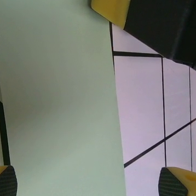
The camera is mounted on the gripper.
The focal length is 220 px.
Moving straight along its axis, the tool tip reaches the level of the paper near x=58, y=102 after 53 mm.
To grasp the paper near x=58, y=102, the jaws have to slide left.
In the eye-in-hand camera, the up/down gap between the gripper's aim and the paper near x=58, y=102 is 9 mm up.
